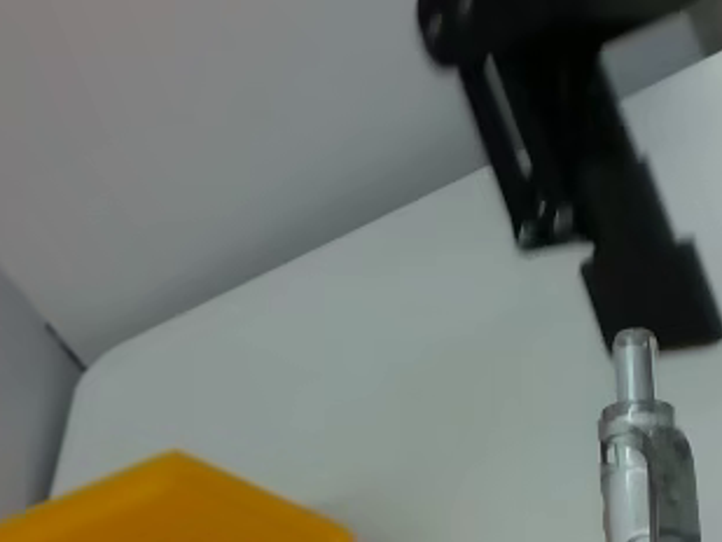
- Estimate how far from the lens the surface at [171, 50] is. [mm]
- ~765 mm.
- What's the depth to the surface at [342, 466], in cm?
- ~63.5 cm.
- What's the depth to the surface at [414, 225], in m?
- ~0.762 m.
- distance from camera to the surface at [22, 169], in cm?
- ~79.6 cm.
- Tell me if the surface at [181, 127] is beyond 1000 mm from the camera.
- No.
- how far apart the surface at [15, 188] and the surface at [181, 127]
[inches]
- ~4.0 in.
